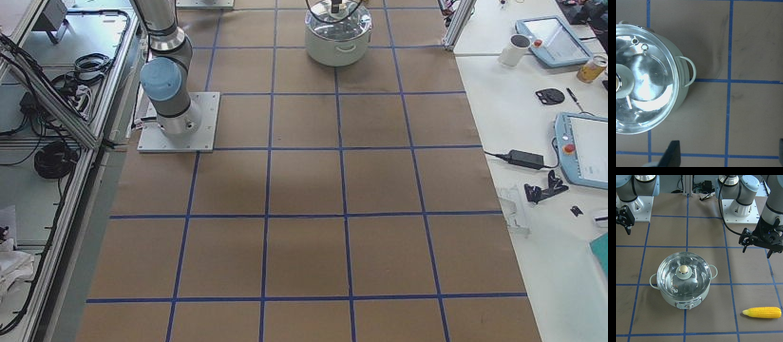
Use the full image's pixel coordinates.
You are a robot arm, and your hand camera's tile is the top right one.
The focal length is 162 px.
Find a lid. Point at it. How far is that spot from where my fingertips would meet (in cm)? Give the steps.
Where the fingertips would meet: at (728, 142), depth ≈ 16.0 cm
Lid: at (641, 79), depth ≈ 41.7 cm
Ahead = object depth - fingertip depth = 41.7 - 16.0 = 25.7 cm
Right of the fingertips ≈ -20.5 cm
Down from the fingertips ≈ -6.7 cm
Total distance = √(ahead² + right² + down²) = √(25.7² + (-20.5)² + (-6.7)²) = 33.6 cm
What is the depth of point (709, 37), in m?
0.480
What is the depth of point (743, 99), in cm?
49.8
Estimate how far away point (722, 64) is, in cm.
48.8
